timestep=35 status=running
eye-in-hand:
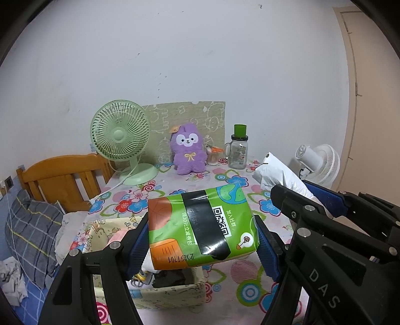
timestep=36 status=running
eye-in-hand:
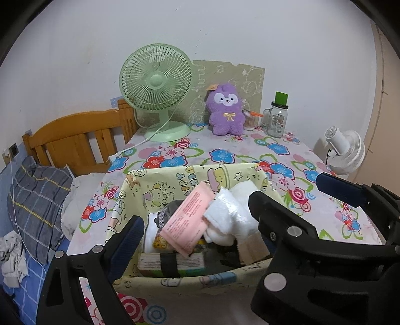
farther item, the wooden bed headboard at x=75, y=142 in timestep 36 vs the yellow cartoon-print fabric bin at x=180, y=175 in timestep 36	The wooden bed headboard.
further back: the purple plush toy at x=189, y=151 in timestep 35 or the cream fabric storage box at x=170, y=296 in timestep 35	The purple plush toy.
